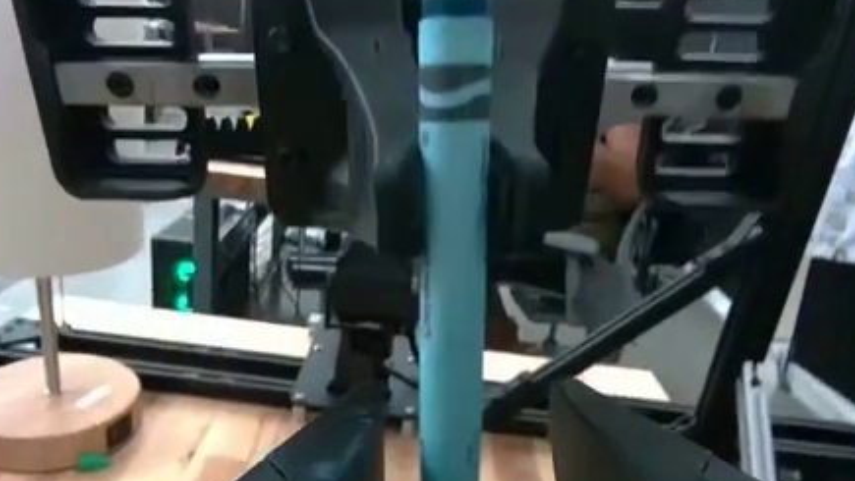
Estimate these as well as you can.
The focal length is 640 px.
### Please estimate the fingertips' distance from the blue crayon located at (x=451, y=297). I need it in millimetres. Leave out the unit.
26

